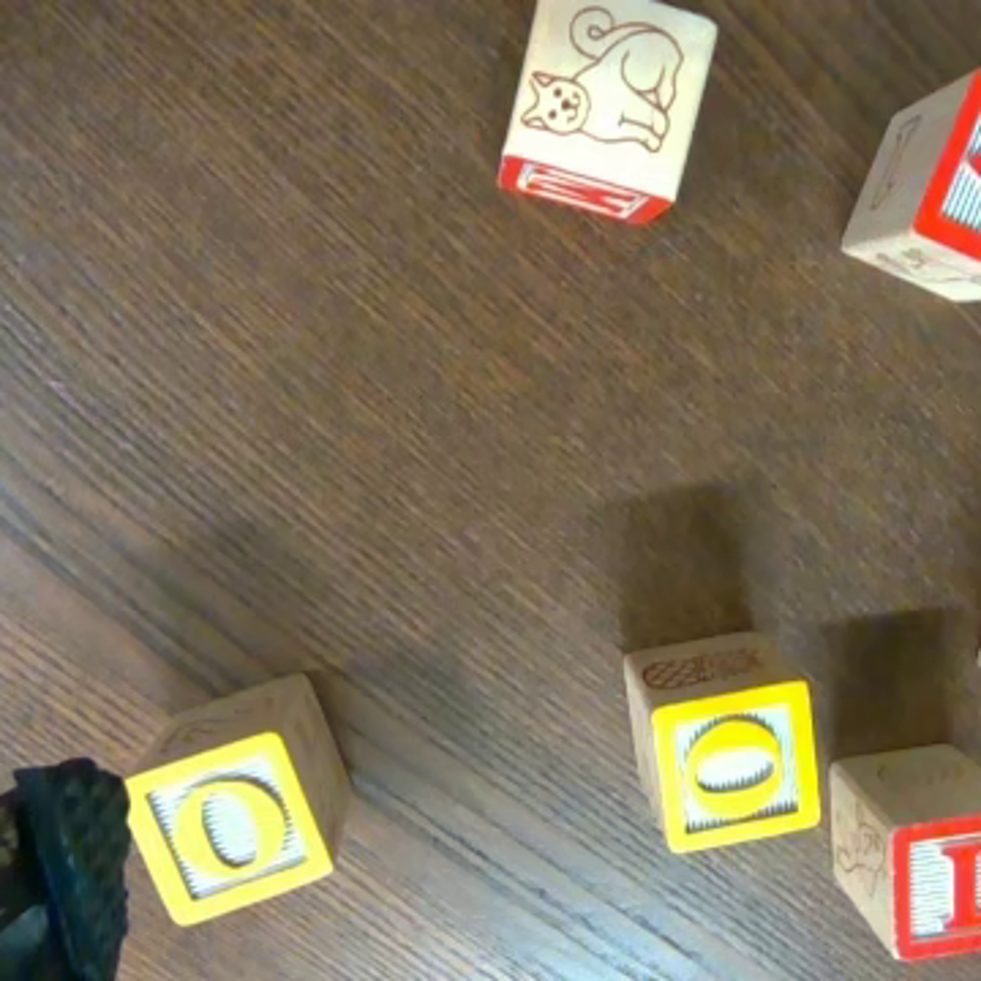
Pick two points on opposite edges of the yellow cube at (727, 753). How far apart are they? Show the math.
True size ≈ 4.0 cm
Opposite edges: (709, 642), (742, 841)
Size in the image = √((742 − 709)² + (841 − 642)²) = 202 px
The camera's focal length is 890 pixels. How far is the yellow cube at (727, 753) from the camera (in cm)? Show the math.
Depth = focal length × true size ÷ size in the image = 890 × 4.0 ÷ 202 = 17.6 cm
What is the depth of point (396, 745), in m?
0.192
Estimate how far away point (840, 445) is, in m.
0.194
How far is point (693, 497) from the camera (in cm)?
19.2
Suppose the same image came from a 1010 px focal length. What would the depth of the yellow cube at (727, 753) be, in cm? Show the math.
Depth = focal length × true size ÷ size in the image = 1010 × 4.0 ÷ 202 = 20.0 cm
